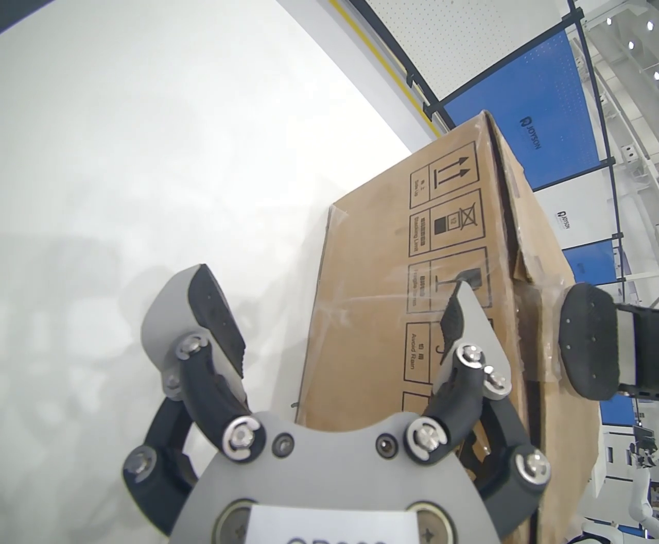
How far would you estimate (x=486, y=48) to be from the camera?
1.65 metres

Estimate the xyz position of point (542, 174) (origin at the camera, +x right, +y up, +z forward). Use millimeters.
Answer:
(2133, 1012, 2426)

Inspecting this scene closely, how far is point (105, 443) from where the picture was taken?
0.13 meters

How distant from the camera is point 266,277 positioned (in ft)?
0.70

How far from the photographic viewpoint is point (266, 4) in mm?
269

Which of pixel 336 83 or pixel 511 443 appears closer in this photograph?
pixel 511 443

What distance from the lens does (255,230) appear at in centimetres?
21.5

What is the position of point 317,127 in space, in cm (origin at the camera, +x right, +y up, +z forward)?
(-2.2, 17.2, 28.8)

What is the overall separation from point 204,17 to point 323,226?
228mm

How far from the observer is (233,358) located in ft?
0.31

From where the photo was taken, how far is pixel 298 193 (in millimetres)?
253

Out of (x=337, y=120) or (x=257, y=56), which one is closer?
(x=257, y=56)

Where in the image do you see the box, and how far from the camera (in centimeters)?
(391, 309), 17.3 centimeters

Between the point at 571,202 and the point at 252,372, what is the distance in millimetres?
3708

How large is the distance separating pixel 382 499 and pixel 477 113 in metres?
2.78

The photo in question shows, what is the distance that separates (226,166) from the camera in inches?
8.08

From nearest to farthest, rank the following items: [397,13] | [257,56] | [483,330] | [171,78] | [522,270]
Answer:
[483,330] → [522,270] → [171,78] → [257,56] → [397,13]

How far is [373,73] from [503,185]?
2.02 metres
